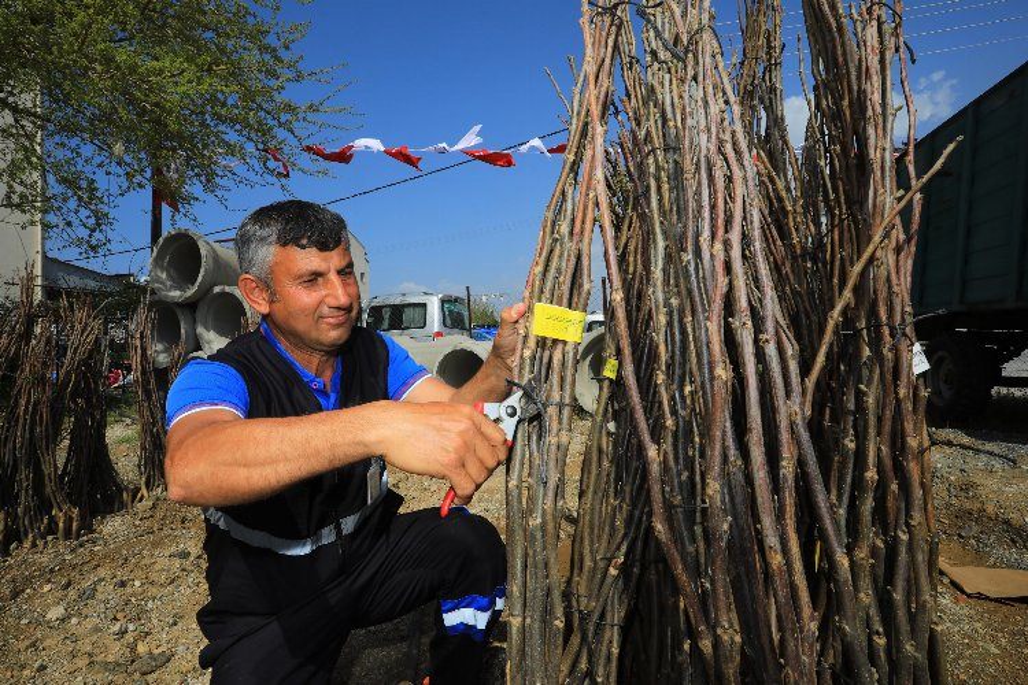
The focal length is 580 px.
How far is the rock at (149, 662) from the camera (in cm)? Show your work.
Opposite edges: (131, 669), (172, 656)
Real size ≈ 18.1 cm
Apparent size = √((172 − 131)² + (669 − 656)²) = 43 px
Depth = focal length × real size ÷ apparent size = 580 × 18.1 ÷ 43 = 244.1 cm
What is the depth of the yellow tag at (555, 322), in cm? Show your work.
Opposite edges: (531, 318), (584, 327)
Real size ≈ 13.2 cm
Apparent size = √((584 − 531)² + (327 − 318)²) = 54 px
Depth = focal length × real size ÷ apparent size = 580 × 13.2 ÷ 54 = 141.8 cm
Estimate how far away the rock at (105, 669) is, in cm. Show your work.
Opposite edges: (89, 668), (126, 671)
Real size ≈ 15.7 cm
Apparent size = √((126 − 89)² + (671 − 668)²) = 37 px
Depth = focal length × real size ÷ apparent size = 580 × 15.7 ÷ 37 = 246.1 cm
